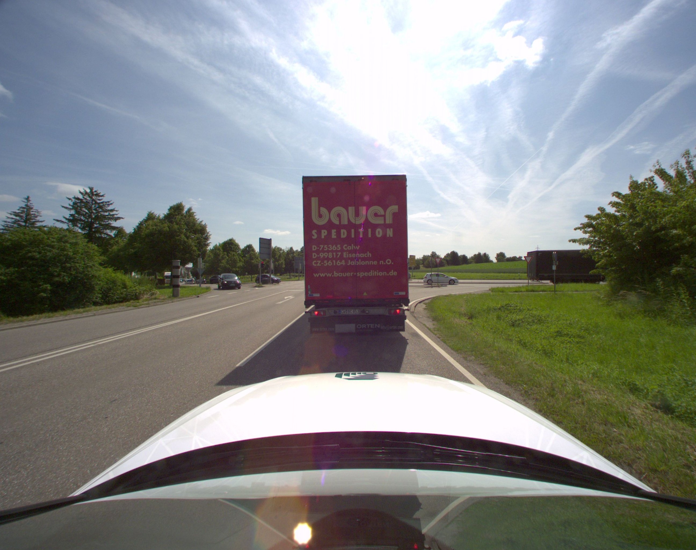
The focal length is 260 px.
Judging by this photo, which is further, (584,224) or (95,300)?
(95,300)

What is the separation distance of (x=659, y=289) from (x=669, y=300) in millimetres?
494

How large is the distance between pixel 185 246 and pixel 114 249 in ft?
58.5

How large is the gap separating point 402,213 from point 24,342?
9408mm

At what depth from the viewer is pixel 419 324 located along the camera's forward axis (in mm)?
7717

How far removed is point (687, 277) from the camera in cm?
797

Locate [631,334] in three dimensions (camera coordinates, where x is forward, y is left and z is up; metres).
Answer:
(6.33, -6.78, -1.46)

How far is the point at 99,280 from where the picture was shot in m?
16.0

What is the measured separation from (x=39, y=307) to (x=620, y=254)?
25.9 m

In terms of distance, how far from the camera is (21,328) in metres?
7.82

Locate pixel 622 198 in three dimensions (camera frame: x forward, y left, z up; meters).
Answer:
(9.96, -10.30, 2.83)

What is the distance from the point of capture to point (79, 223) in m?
48.1

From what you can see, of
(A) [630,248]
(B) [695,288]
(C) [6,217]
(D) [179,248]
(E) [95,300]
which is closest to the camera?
(B) [695,288]

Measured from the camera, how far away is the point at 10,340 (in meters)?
6.33

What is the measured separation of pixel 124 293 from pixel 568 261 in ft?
134

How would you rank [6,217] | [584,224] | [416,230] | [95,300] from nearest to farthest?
[416,230] → [584,224] → [95,300] → [6,217]

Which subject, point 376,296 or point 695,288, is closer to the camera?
point 376,296

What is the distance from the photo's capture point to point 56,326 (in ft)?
26.6

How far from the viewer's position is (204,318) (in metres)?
9.29

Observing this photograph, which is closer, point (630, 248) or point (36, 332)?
point (36, 332)

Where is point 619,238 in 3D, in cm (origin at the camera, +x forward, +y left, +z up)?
(1023, -1047, 137)

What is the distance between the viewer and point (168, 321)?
8.68 m

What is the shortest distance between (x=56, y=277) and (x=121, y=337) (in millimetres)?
12123
